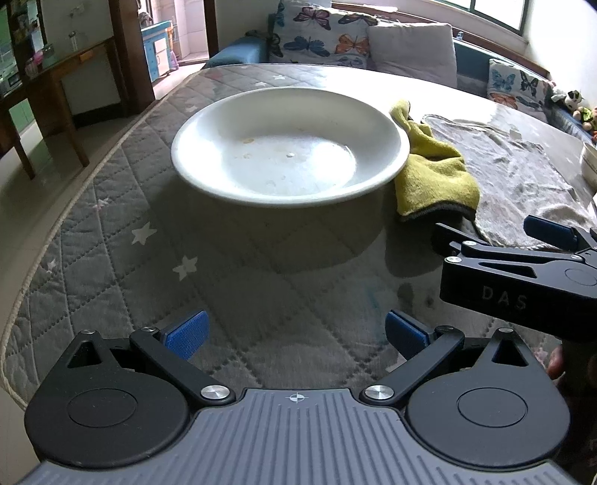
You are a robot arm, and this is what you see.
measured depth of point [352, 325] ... 17 centimetres
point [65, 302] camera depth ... 17 centimetres
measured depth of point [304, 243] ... 21 centimetres
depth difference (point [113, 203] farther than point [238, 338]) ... 8 centimetres
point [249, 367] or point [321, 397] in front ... Point [321, 397]
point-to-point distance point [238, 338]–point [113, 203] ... 20 centimetres
